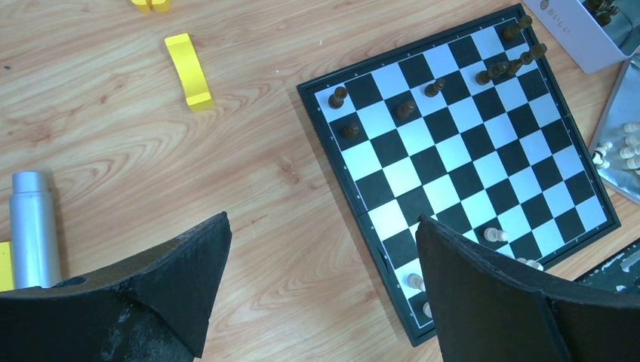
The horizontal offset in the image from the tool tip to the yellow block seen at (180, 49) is 0.15m left.
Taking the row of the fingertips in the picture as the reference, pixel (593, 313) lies below it.
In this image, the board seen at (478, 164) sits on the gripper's right.
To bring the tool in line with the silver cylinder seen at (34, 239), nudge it left.
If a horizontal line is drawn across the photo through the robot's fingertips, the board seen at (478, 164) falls above it.
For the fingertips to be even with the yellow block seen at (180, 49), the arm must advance 0.24m.
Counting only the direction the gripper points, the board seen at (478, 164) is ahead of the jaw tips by 0.18m.
